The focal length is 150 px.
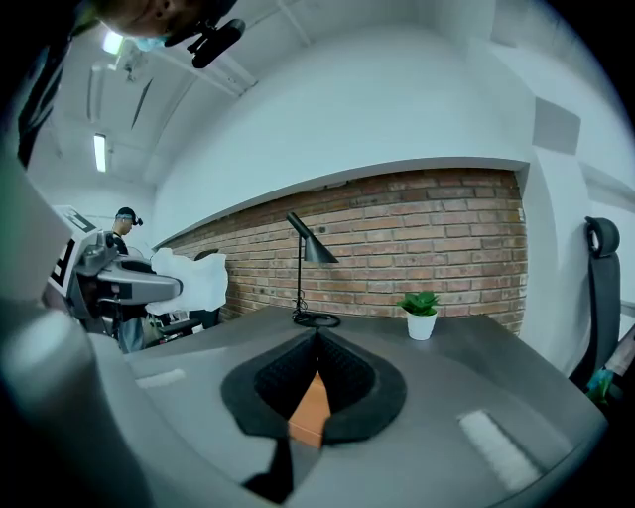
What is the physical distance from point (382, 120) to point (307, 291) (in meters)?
0.955

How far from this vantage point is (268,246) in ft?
3.180

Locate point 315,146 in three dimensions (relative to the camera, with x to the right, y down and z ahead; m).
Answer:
(-0.005, -0.545, 0.668)

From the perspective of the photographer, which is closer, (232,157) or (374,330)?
(374,330)

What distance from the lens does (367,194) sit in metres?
0.698

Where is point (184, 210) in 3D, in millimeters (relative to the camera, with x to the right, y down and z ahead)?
(-1584, -514, 1423)

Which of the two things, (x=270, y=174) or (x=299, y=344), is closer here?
(x=299, y=344)

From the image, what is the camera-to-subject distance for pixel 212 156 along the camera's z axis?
1150mm

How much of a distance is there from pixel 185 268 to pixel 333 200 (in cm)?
73.6

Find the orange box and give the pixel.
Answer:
(312, 407)

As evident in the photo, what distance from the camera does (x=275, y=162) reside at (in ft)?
2.560

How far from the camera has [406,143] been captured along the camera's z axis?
48.5 cm

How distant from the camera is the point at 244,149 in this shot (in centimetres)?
92.0

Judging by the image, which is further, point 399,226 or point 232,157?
point 232,157

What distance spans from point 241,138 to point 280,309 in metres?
1.314

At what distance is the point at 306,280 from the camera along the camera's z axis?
2.768 ft

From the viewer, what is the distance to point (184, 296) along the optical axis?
6.07 inches

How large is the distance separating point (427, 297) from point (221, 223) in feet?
5.042
